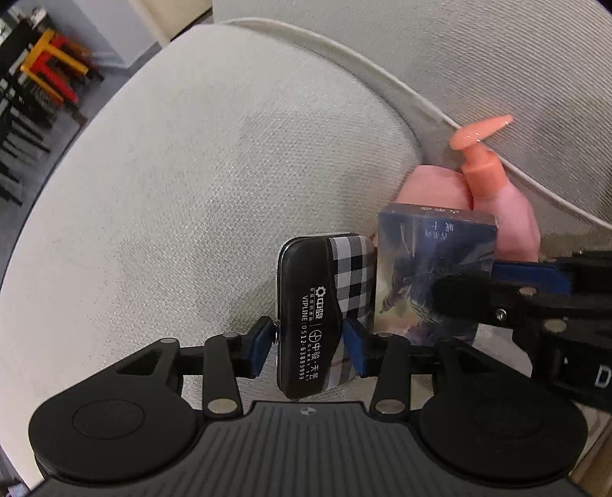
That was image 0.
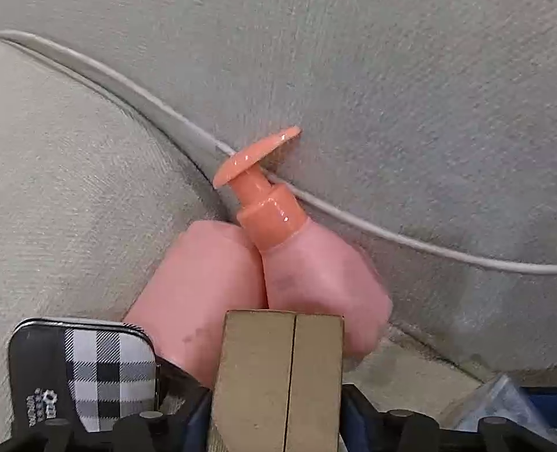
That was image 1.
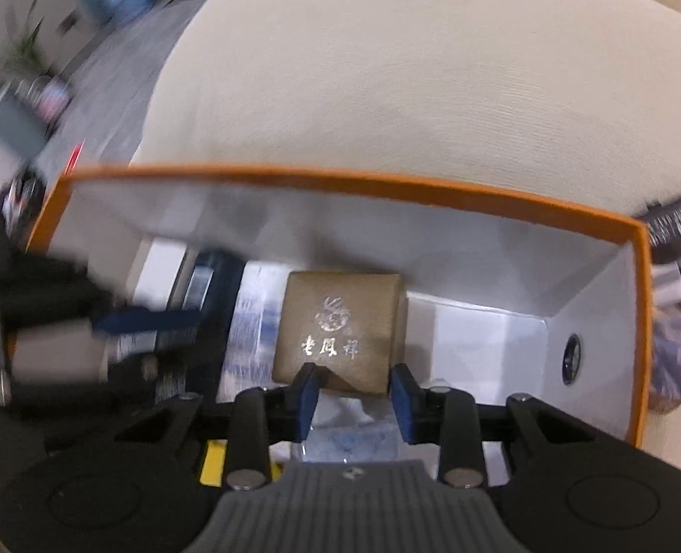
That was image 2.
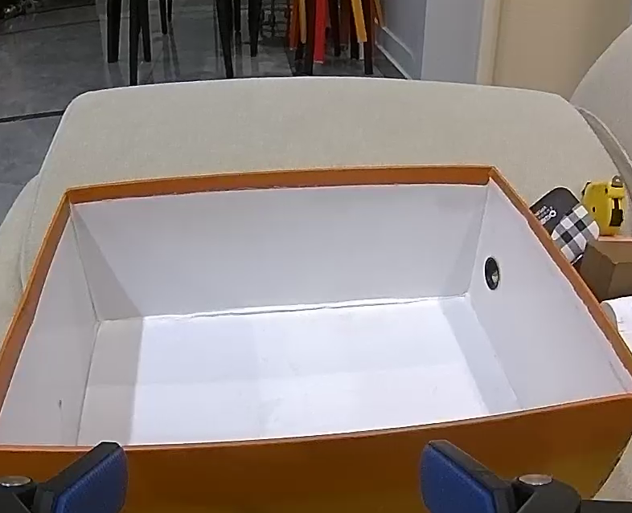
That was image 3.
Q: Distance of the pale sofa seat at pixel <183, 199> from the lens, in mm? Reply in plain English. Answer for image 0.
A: The range from the camera to the pale sofa seat at pixel <183, 199> is 150mm.
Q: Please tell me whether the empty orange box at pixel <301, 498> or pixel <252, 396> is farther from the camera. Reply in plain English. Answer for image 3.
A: In terms of distance to the camera, between the empty orange box at pixel <301, 498> and pixel <252, 396> the larger belongs to pixel <252, 396>.
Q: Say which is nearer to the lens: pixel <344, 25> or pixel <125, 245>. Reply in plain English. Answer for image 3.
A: For pixel <344, 25> versus pixel <125, 245>, closer to the camera is pixel <125, 245>.
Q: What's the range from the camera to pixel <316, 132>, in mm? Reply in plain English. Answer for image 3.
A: The camera is separated from pixel <316, 132> by 606mm.
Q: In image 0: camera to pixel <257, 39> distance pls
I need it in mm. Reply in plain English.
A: The photo places pixel <257, 39> at a depth of 160mm.
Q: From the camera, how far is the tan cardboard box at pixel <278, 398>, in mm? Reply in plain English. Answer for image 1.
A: The camera sees the tan cardboard box at pixel <278, 398> at a depth of 125mm.
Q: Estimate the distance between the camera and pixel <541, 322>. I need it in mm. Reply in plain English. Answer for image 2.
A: The z-distance from the camera to pixel <541, 322> is 192mm.
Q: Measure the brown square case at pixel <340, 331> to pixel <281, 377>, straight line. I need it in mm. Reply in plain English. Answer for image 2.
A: The brown square case at pixel <340, 331> and pixel <281, 377> sit about 37mm from each other.
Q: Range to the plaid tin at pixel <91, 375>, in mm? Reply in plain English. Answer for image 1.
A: The photo places the plaid tin at pixel <91, 375> at a depth of 134mm.
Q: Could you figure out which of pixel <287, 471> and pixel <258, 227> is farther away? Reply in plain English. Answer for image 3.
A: Between pixel <287, 471> and pixel <258, 227>, the object deeper in the scene is pixel <258, 227>.
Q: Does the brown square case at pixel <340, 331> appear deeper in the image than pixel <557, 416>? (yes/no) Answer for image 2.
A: yes
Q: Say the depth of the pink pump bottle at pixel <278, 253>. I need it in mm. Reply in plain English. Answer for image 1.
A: The pink pump bottle at pixel <278, 253> has a depth from the camera of 171mm.
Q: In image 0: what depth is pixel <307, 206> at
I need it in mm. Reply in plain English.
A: The estimated depth of pixel <307, 206> from the camera is 159mm.
